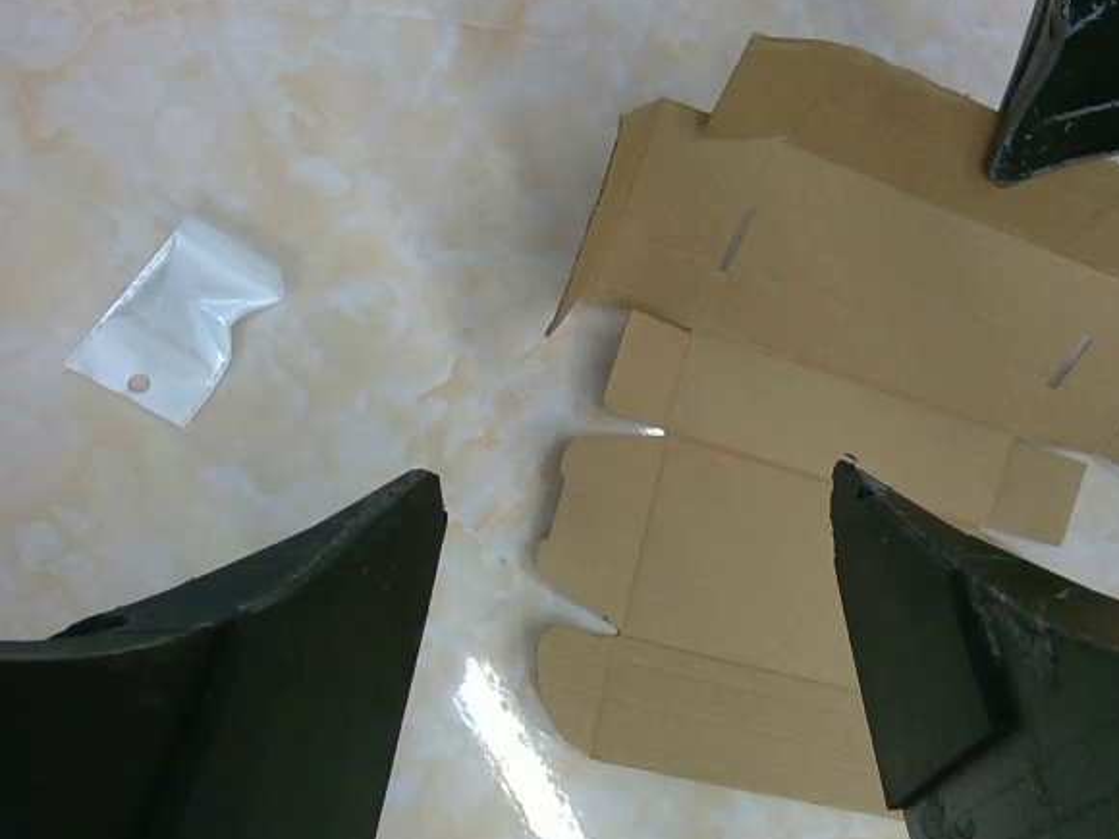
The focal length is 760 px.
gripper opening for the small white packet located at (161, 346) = 5 cm
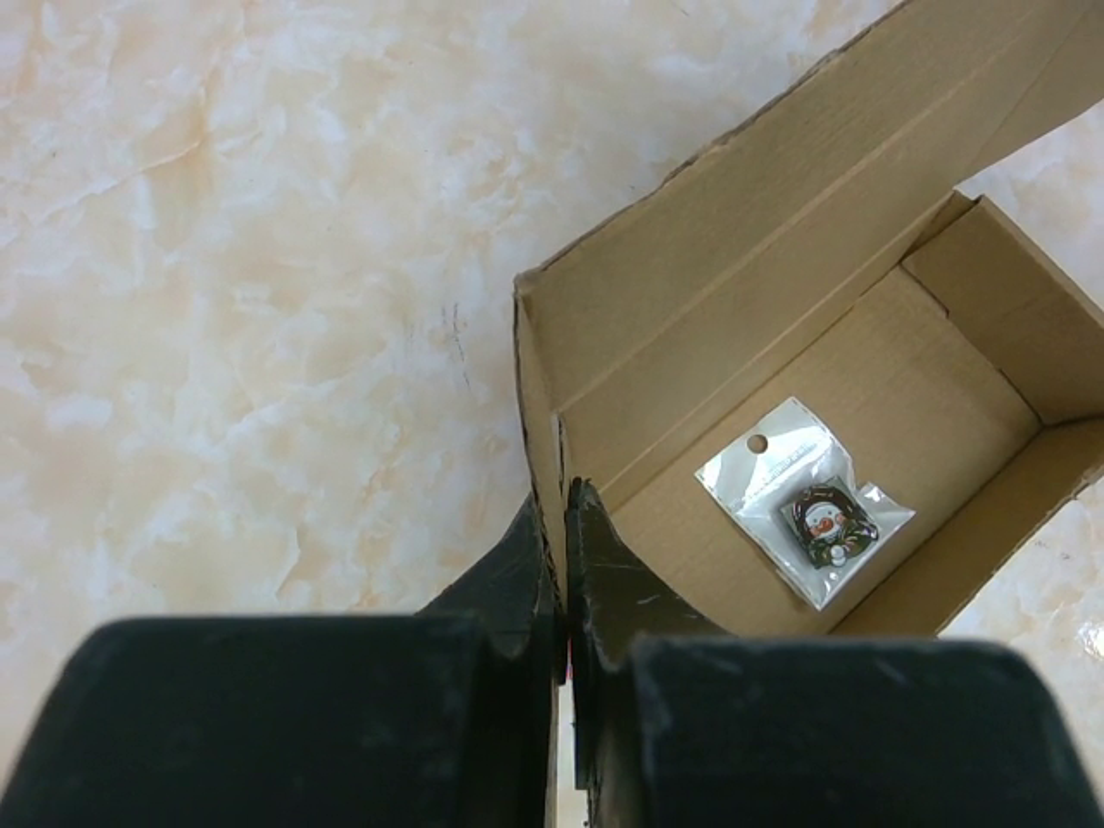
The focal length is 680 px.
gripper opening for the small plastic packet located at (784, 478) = 6 cm
